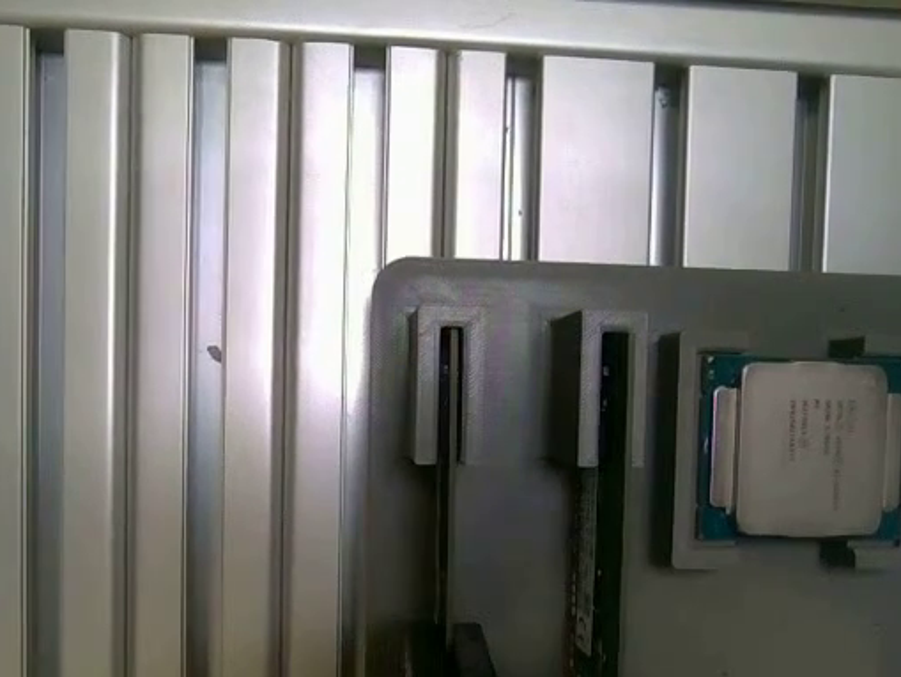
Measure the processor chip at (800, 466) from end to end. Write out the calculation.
Real size ≈ 4.2 cm
Endpoints: (799, 537), (804, 361)
Size in the image = √((804 - 799)² + (537 - 361)²) = 176 px
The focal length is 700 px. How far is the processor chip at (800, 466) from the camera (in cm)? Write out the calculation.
Depth = focal length × real size / size in the image = 700 × 4.2 / 176 = 16.7 cm
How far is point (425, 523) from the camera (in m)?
0.17
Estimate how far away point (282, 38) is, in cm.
17.8
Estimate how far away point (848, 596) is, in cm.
18.3
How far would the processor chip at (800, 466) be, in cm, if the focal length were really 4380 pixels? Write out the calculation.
Depth = focal length × real size / size in the image = 4380 × 4.2 / 176 = 104.5 cm
